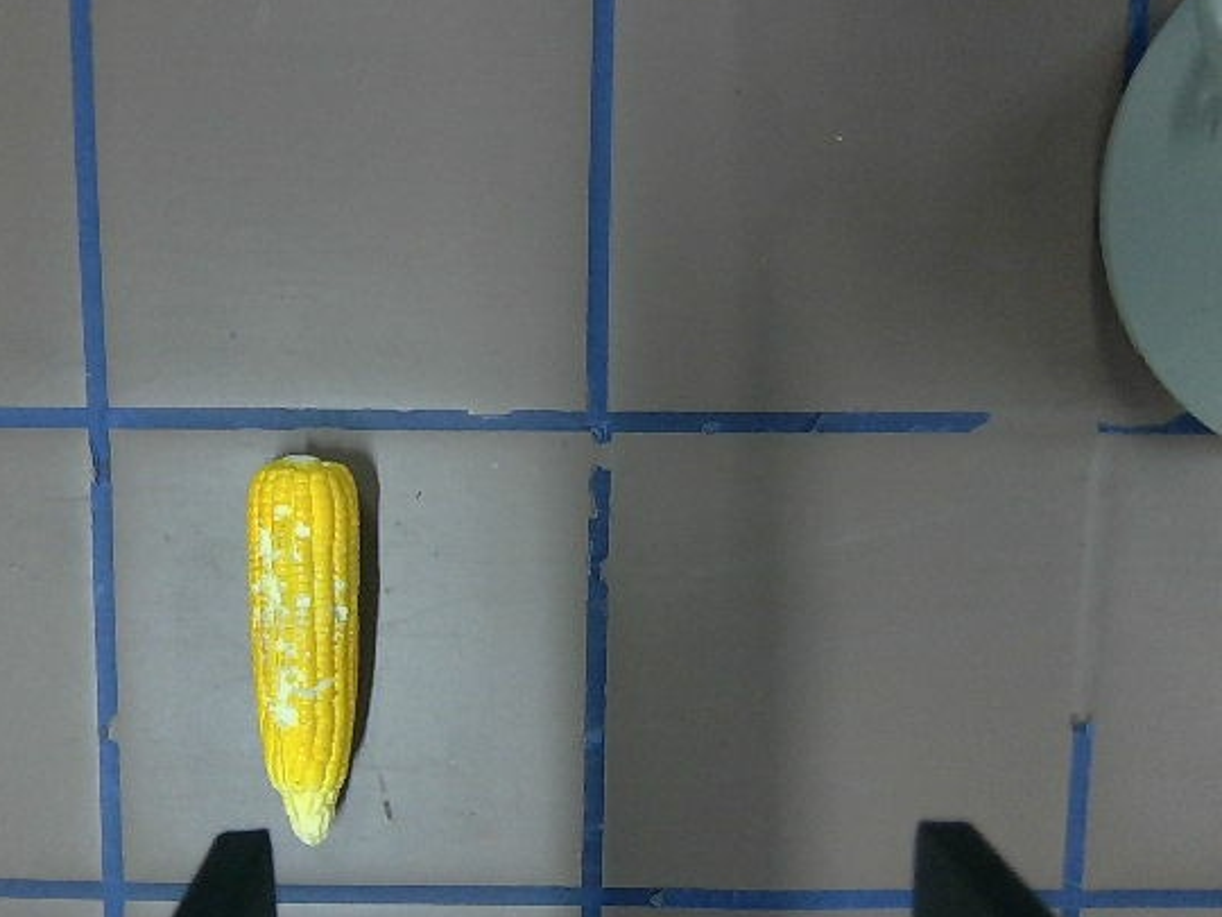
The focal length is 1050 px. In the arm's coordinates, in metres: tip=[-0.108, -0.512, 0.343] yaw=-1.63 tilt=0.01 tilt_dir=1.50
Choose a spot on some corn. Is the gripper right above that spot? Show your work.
Corn: pixel (304, 494)
Spot straight below the gripper: (538, 519)
Gap right in the image: about -0.104 m
Gap up in the image: about 0.017 m
Image right, in the arm's axes = (cos(yaw), sin(yaw)) = (cos(-1.63), sin(-1.63)) = (-0.059, -0.998)
Image up, in the arm's axes = (-sin(yaw), cos(yaw)) = (0.998, -0.059)
Move = gap right * image right + gap up * image up = -0.104 * (-0.059, -0.998) + 0.017 * (0.998, -0.059) = (0.023, 0.103) m
New position = tip + move = (-0.108, -0.512) + (0.023, 0.103) = (-0.085, -0.409) m
Distance to move = sqrt(0.023^2 + 0.103^2) = 0.106 m
Lined up (within 0.02 m)? 0.106 >= 0.02, so no
